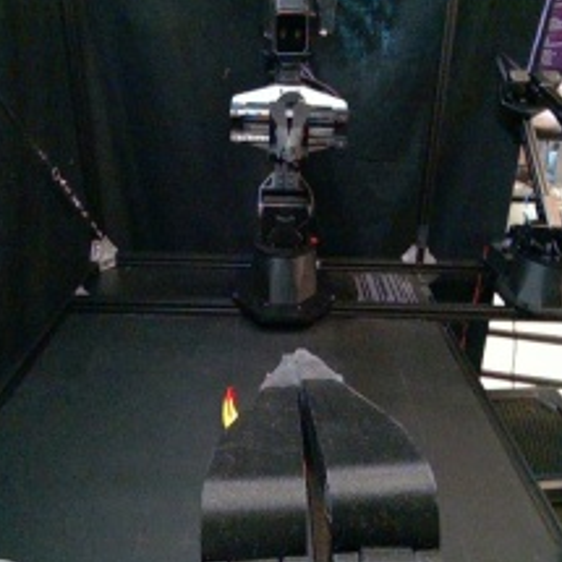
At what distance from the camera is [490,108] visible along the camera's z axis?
982mm

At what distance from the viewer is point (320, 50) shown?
952 mm

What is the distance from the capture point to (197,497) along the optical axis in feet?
1.574

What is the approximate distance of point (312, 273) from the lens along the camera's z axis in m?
0.808
